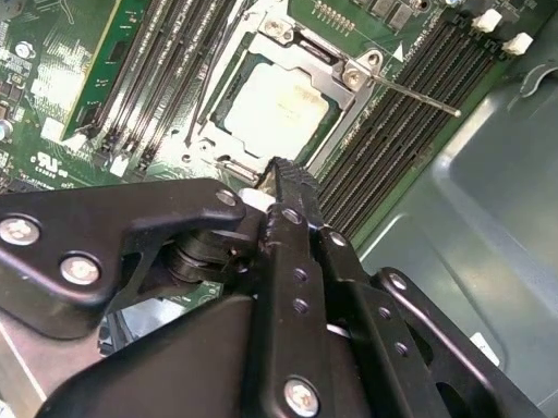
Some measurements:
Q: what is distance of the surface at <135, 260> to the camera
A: ~3.6 inches
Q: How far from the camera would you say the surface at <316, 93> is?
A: ~8.5 inches
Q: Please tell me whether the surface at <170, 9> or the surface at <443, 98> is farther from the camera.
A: The surface at <443, 98>
